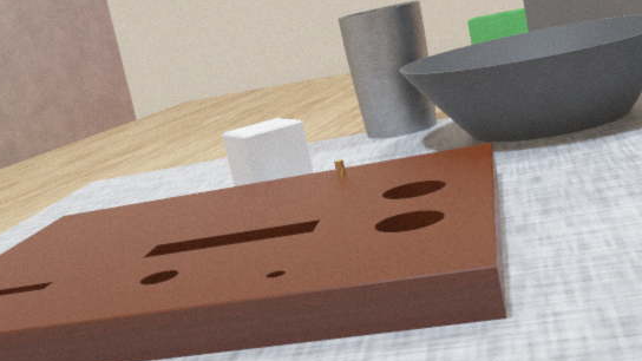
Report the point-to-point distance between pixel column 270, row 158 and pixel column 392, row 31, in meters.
0.124
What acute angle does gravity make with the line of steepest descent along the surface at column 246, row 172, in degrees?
1
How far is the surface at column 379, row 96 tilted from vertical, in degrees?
3
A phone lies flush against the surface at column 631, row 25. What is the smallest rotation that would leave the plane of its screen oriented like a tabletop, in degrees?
57
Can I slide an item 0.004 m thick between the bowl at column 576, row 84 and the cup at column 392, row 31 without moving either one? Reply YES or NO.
YES
